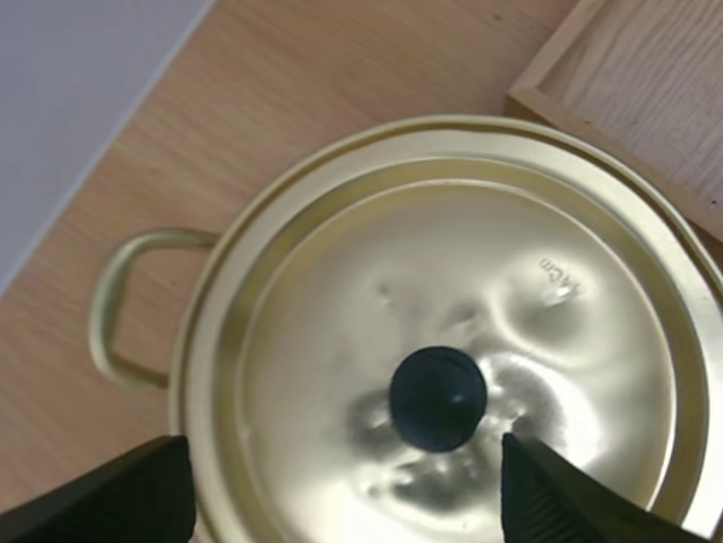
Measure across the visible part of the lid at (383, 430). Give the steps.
True size ≈ 17.1 cm
Opposite edges: (205, 540), (695, 241)
Size in the image = √((695 - 205)² + (540 - 241)²) = 574 px
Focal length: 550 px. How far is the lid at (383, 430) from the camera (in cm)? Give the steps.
Distance from the camera = focal length × true size / size in the image = 550 × 17.1 / 574 = 16.4 cm
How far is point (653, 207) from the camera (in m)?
0.158
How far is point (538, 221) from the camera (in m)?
0.166
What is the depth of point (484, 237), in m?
0.167
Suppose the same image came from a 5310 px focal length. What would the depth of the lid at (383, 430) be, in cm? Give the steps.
Distance from the camera = focal length × true size / size in the image = 5310 × 17.1 / 574 = 158.2 cm
